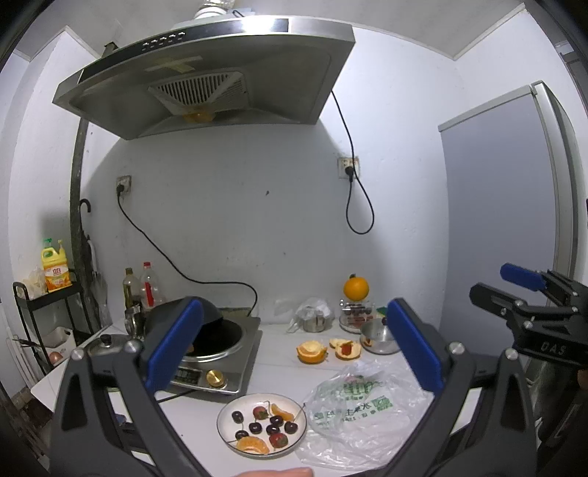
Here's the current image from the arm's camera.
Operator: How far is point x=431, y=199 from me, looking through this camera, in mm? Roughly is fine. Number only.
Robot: 925
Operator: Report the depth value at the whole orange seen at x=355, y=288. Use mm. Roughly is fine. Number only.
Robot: 760
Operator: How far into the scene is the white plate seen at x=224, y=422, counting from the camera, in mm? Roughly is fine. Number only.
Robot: 337
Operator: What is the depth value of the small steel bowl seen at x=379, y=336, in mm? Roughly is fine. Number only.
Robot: 620
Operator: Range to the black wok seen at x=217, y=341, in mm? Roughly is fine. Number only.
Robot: 571
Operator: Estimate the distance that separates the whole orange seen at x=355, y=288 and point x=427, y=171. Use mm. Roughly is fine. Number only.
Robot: 678
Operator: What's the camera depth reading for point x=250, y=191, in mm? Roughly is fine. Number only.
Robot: 856
